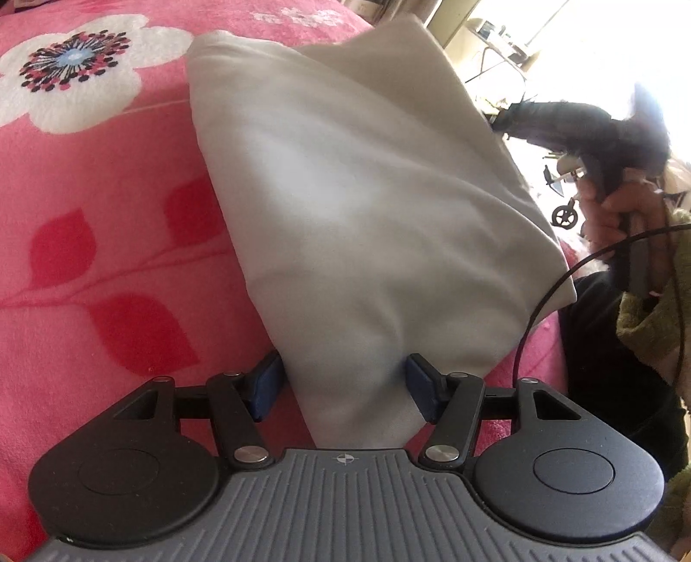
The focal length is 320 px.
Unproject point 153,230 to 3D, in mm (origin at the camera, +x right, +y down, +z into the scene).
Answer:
(-99, -28, 143)

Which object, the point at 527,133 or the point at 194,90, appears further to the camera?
the point at 527,133

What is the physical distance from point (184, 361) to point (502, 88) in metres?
2.529

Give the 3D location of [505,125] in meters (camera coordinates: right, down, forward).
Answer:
(0.125, -0.127, 0.212)

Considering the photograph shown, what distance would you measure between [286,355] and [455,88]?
0.203 meters

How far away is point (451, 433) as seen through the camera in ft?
0.223

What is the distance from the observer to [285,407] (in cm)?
13.7

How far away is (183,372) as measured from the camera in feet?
0.409

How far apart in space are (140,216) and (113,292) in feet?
0.145

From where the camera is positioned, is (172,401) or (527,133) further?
(527,133)

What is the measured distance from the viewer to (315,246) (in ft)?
0.410

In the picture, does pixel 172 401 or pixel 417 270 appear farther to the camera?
pixel 417 270

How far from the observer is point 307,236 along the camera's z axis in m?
0.125

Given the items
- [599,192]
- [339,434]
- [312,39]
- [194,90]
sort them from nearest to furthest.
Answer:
[339,434], [194,90], [599,192], [312,39]

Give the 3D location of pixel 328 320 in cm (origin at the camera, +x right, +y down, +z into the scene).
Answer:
(-0.7, 1.3, 12.1)

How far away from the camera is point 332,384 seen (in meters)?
0.121

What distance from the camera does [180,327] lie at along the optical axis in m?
0.132

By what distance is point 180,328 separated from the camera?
13.2 cm

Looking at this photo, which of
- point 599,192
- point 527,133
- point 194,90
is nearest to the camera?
point 194,90

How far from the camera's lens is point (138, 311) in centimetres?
12.6

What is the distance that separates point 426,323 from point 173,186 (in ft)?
0.498

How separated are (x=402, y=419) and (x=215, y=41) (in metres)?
0.242

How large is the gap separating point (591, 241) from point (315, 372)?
223 mm
